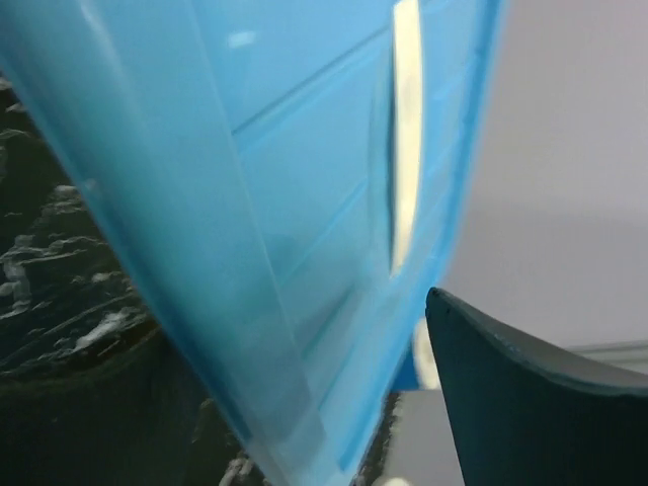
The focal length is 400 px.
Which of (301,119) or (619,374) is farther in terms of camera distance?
(301,119)

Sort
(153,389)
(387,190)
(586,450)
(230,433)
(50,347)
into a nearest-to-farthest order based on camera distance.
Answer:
(586,450), (153,389), (387,190), (50,347), (230,433)

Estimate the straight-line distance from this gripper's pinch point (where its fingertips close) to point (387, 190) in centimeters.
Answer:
6.2

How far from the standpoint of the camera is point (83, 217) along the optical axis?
0.323m

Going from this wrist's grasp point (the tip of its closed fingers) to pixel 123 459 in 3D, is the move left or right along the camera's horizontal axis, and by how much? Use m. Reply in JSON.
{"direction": "left", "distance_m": 0.039}

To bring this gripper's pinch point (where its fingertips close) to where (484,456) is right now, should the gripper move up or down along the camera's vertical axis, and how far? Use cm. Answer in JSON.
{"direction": "down", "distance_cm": 3.2}

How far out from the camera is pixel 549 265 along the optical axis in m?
0.656

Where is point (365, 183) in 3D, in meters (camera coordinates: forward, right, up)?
(0.158, 0.015, 0.025)

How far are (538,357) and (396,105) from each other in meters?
0.115

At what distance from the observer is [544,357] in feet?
0.262

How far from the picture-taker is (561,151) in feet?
1.827

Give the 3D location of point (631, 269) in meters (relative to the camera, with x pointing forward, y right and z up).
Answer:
(0.610, 0.472, -0.035)

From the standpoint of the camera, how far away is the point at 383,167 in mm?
170

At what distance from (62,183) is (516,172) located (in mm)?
574

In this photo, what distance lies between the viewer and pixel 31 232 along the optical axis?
0.949 feet

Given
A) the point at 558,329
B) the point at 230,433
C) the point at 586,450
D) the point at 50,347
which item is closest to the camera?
the point at 586,450

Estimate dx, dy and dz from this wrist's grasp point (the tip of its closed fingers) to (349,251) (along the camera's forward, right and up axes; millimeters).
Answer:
(12, 11, 18)

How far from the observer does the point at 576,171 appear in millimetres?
563

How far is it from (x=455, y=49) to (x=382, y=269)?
12.0 centimetres

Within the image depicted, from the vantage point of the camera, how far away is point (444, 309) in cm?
12.6

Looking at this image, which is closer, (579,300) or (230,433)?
(230,433)

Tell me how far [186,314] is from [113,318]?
0.285 metres

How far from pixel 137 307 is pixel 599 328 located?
73.1 cm

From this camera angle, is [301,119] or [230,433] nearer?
[301,119]

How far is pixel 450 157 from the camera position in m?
0.264

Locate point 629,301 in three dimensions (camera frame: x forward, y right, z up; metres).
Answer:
(0.639, 0.491, -0.088)

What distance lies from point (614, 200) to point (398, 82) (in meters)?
0.564
